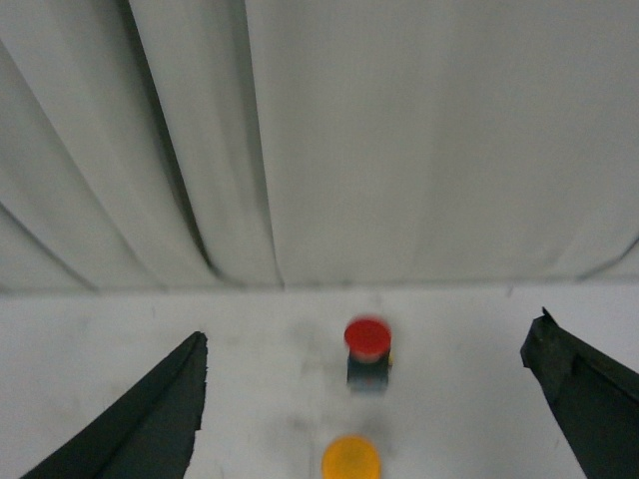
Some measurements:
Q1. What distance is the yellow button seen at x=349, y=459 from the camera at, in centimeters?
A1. about 25.3 centimeters

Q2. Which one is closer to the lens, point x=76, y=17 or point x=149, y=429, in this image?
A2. point x=149, y=429

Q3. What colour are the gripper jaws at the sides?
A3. The gripper jaws are black.

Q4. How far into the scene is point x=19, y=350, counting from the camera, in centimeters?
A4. about 42.6 centimeters

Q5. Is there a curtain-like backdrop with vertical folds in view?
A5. Yes, behind the table.

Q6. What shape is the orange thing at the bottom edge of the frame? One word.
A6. Round

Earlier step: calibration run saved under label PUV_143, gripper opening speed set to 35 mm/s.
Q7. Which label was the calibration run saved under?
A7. The calibration run was saved under PUV_143.

